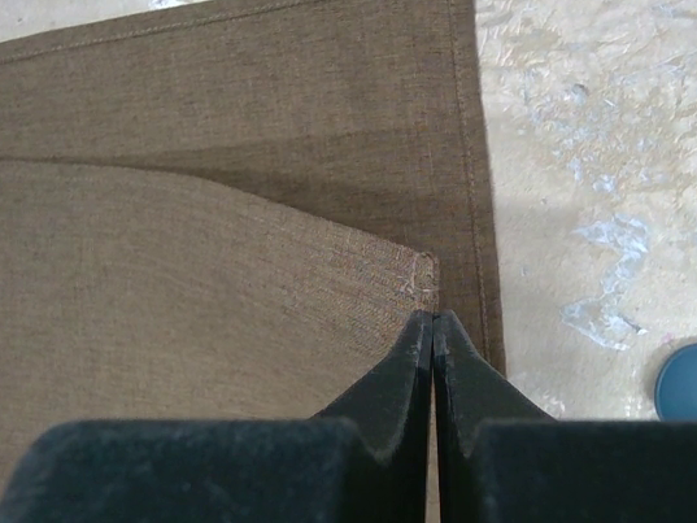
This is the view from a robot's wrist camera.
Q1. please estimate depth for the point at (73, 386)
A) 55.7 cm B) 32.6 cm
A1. B

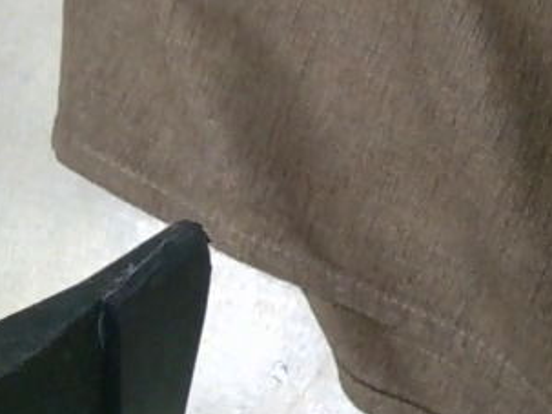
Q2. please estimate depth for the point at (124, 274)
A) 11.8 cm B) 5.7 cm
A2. A

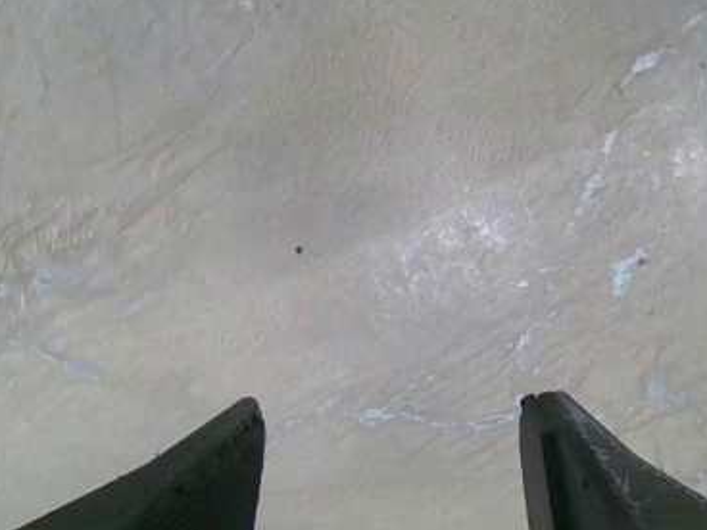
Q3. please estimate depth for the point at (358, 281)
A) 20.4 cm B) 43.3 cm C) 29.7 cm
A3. A

